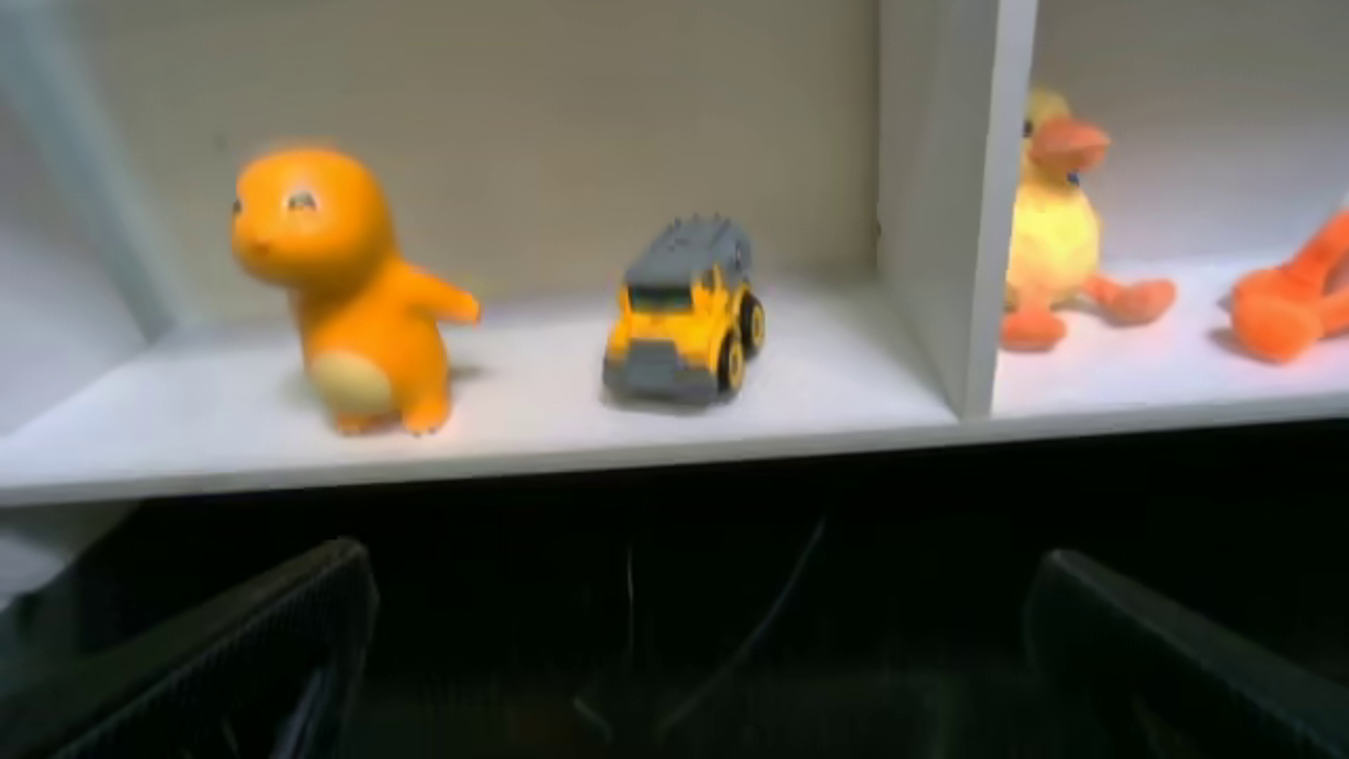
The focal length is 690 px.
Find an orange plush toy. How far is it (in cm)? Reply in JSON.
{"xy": [317, 243], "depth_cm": 28.1}
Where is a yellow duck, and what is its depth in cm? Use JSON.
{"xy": [1065, 144], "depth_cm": 31.6}
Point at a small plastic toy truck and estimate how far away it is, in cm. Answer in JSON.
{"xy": [686, 338], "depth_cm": 30.5}
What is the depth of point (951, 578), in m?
0.34
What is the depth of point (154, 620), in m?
0.39
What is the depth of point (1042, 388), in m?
0.31
